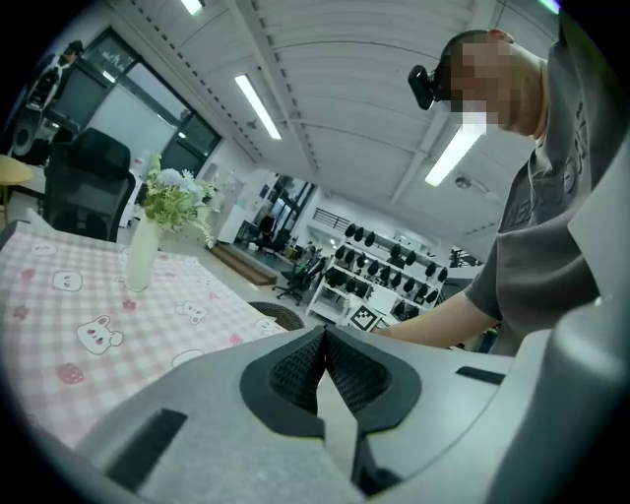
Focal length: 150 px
point (456,213) depth (from camera) (m)	2.22
point (220,192) depth (m)	2.80
lens-to-point (400,281) distance (m)	2.28
real distance point (383,167) to point (226,260) (m)	3.52
distant one of point (226,260), point (383,167)	point (226,260)
